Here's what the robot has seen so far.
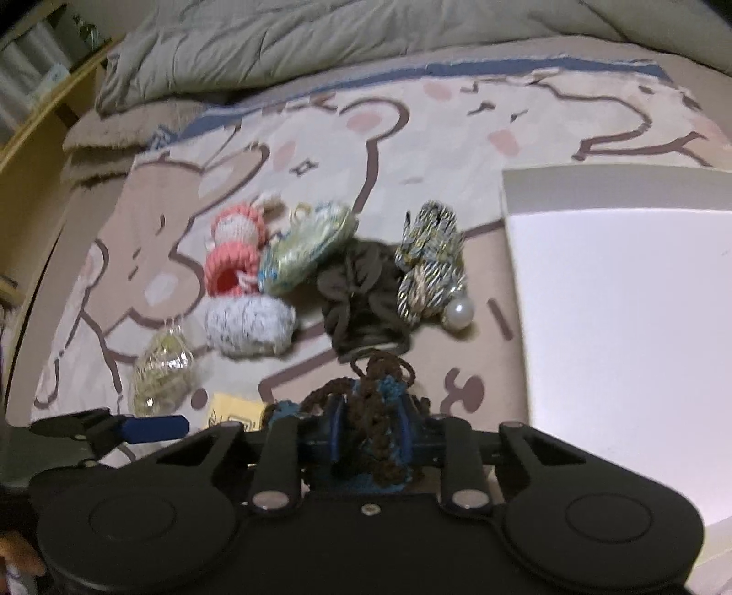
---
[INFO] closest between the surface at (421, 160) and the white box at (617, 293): The white box at (617, 293)
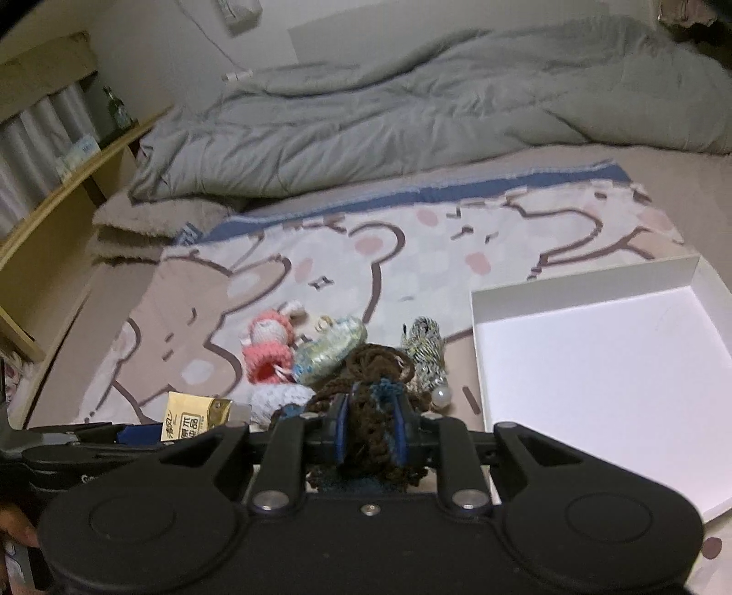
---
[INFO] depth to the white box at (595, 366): 28.4 cm
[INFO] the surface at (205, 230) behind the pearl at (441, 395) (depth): 40.5 cm
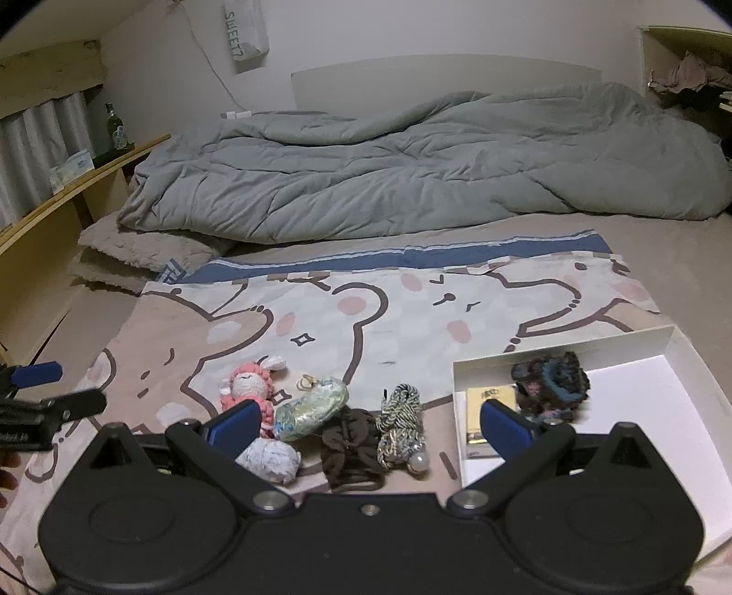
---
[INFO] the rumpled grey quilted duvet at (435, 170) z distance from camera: 71.7 cm
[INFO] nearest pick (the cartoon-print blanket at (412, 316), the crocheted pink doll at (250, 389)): The crocheted pink doll
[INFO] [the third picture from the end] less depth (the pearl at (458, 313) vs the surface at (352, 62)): The pearl at (458, 313)
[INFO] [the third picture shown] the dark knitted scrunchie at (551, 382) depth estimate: 29.6 cm
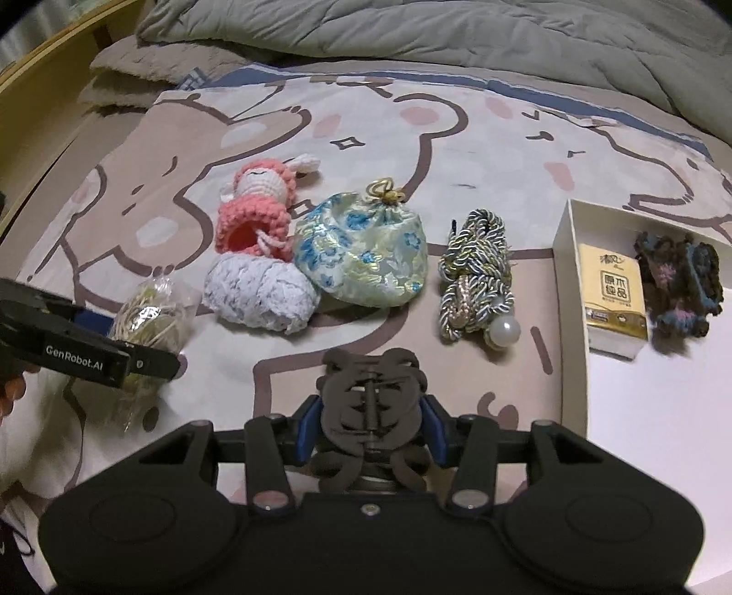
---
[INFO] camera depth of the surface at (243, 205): 21.4 cm
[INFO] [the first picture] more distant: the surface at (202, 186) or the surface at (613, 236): The surface at (202, 186)
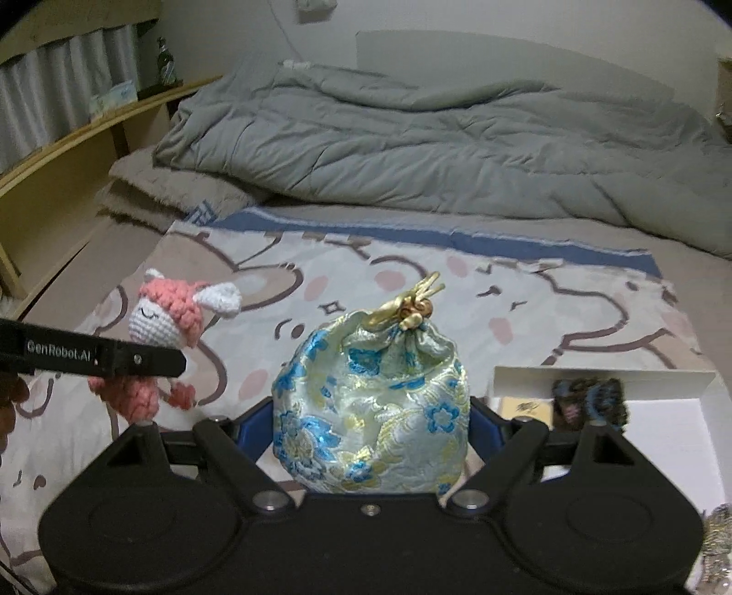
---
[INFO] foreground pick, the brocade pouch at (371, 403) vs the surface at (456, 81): The brocade pouch at (371, 403)
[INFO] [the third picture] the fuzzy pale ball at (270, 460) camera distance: 29.9 cm
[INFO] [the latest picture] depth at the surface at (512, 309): 42.8 cm
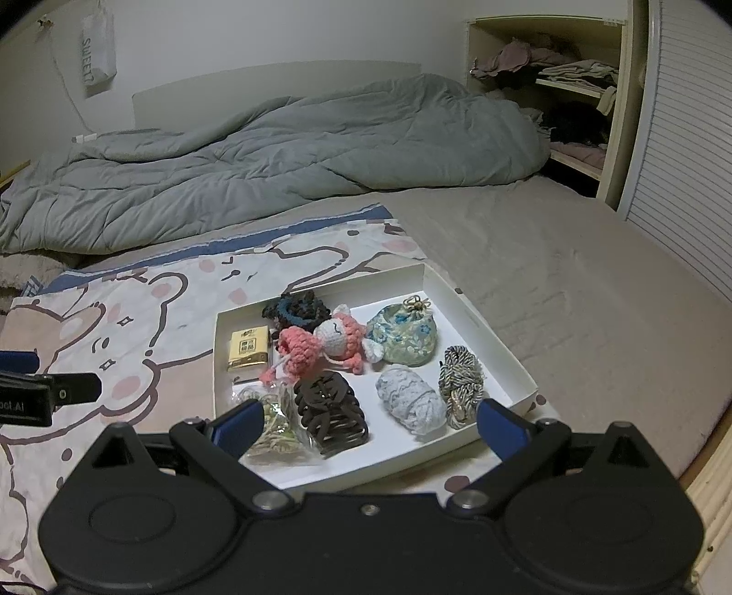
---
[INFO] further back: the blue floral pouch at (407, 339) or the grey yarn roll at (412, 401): The blue floral pouch
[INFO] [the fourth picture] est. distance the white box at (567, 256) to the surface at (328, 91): 36.3 cm
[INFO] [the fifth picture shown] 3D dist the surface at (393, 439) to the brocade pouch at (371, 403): 1.5 cm
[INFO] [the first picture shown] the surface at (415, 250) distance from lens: 22.5 cm
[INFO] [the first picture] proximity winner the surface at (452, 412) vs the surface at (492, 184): The surface at (452, 412)
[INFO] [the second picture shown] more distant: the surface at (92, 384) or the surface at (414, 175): The surface at (414, 175)
